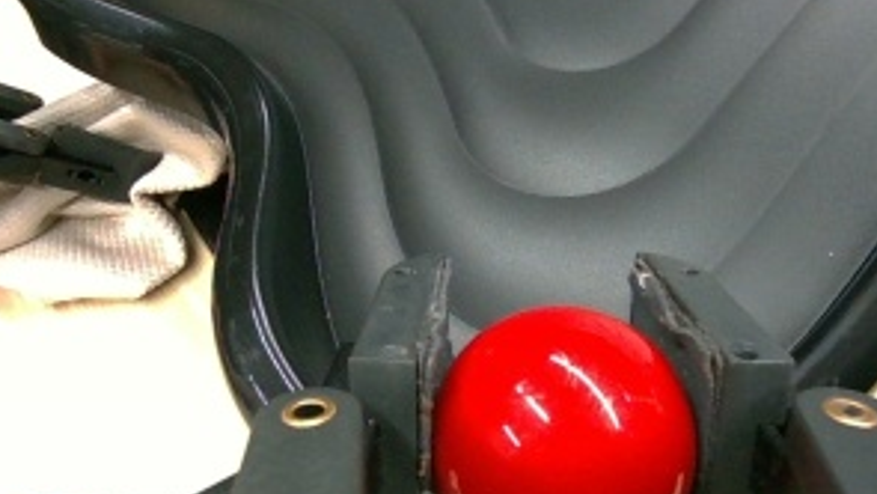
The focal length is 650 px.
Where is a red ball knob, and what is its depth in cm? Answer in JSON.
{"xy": [566, 441], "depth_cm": 7.1}
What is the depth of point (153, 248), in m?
0.262
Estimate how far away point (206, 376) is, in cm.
23.2
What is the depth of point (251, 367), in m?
0.097
